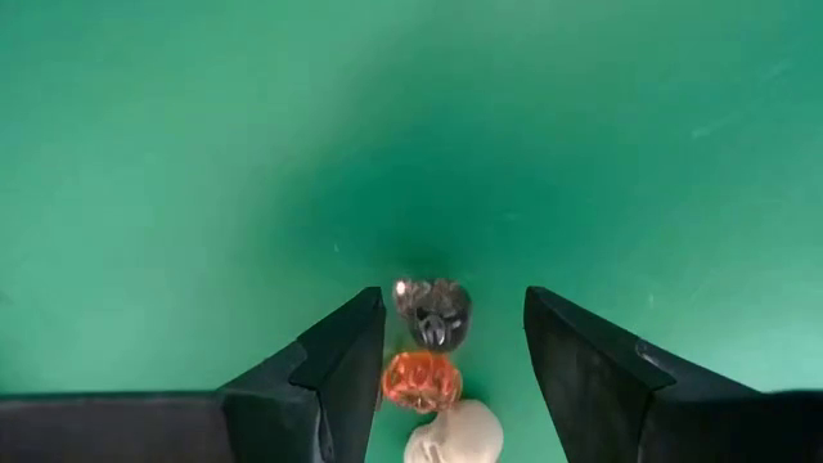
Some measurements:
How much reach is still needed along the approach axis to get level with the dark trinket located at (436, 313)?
0.6 cm

